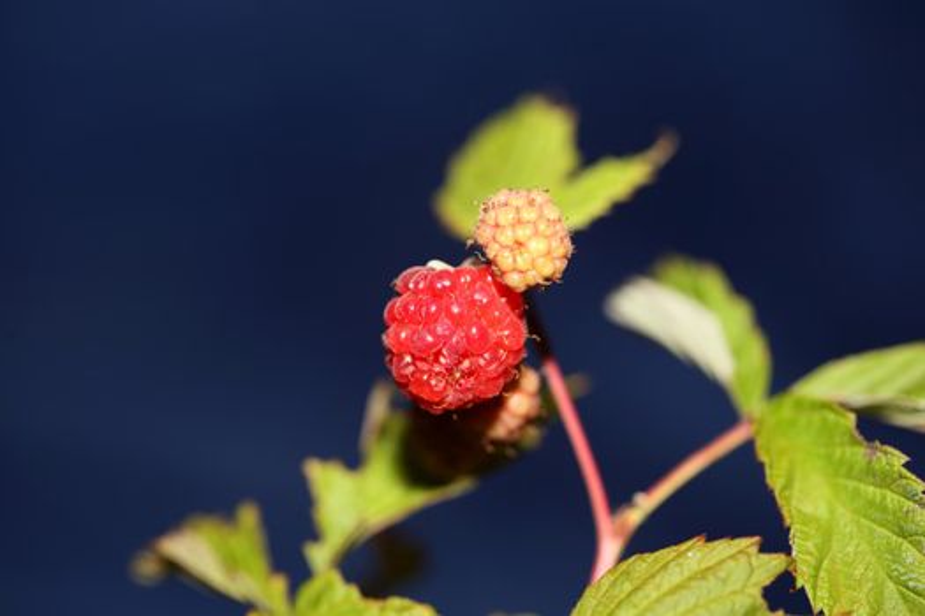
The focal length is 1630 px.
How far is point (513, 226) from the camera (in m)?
0.170
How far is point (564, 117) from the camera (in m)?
0.256
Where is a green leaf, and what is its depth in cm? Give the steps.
Position in the image: (540, 166)
Edges: (446, 173), (672, 154)
Size in pixels = sqrt((672 - 446)^2 + (173 - 154)^2) = 227 px
True size ≈ 3.4 cm
Distance = focal length * true size / size in pixels = 1630 * 3.4 / 227 = 24.4 cm
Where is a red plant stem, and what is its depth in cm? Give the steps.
Position in the image: (580, 451)
Edges: (534, 307), (612, 564)
Size in pixels = sqrt((612 - 534)^2 + (564 - 307)^2) = 269 px
True size ≈ 3.0 cm
Distance = focal length * true size / size in pixels = 1630 * 3.0 / 269 = 18.2 cm
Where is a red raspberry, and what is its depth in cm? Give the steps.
Position in the image: (453, 335)
Edges: (439, 412), (466, 266)
Size in pixels = sqrt((466 - 439)^2 + (412 - 266)^2) = 148 px
True size ≈ 1.6 cm
Distance = focal length * true size / size in pixels = 1630 * 1.6 / 148 = 17.6 cm
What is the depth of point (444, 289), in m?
0.175
